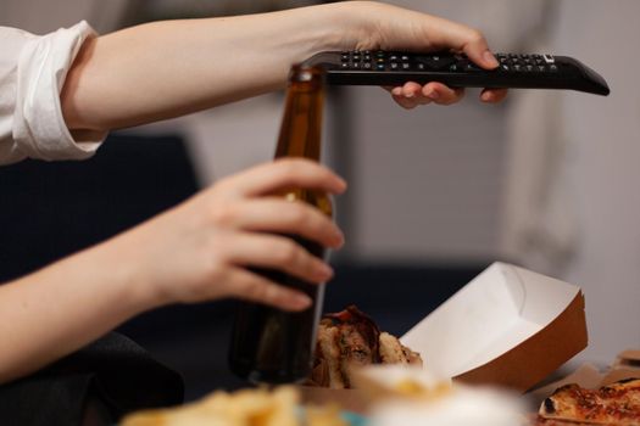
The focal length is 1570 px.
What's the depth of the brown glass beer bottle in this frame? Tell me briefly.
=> 0.97 metres or so.
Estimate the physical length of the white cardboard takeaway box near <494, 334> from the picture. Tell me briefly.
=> It comes to about 0.24 metres.
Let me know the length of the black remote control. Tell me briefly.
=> I make the black remote control about 0.24 metres.
